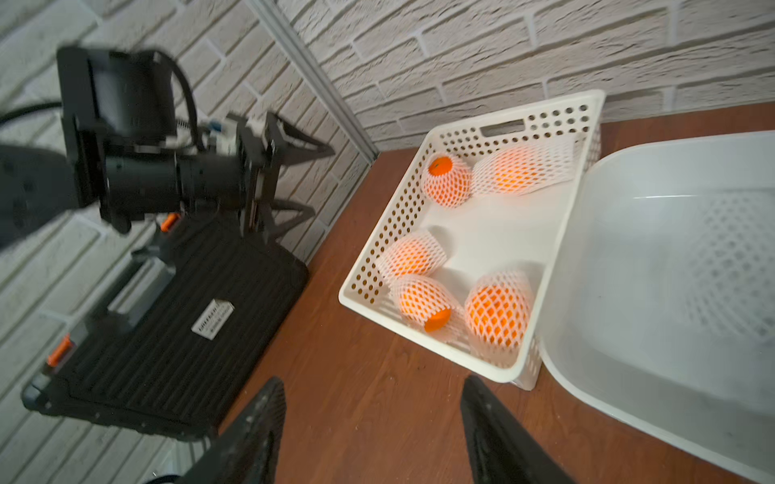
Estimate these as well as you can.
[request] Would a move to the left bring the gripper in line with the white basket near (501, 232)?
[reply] No.
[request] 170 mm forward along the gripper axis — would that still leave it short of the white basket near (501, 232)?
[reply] Yes.
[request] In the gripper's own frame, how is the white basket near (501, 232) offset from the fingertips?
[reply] Right 177 mm, down 77 mm, forward 285 mm.
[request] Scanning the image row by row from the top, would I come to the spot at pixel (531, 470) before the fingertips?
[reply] No.
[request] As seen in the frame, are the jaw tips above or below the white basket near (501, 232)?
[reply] Below.
